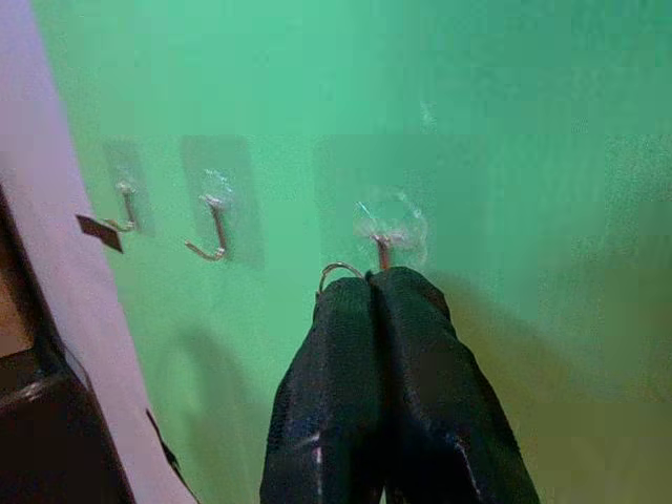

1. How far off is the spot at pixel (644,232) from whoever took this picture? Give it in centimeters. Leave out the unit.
7.5
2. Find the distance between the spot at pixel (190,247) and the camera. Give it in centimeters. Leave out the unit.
20.3
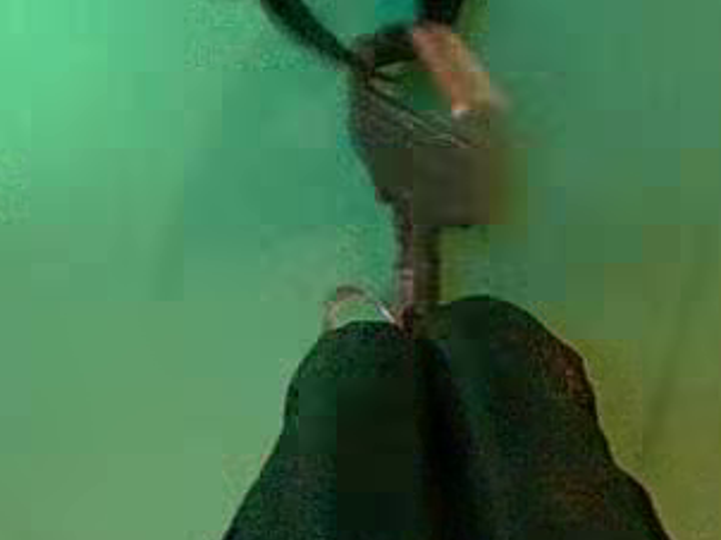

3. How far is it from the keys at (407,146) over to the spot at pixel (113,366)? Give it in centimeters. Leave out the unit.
6.6
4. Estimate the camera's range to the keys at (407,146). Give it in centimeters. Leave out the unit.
9.5
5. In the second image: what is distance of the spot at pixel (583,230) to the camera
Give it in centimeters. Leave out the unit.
8.9
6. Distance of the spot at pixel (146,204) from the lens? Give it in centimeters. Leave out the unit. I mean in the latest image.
11.9
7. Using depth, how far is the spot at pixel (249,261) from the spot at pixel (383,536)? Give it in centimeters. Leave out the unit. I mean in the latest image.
5.4
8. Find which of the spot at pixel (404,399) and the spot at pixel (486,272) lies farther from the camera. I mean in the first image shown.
spot at pixel (486,272)
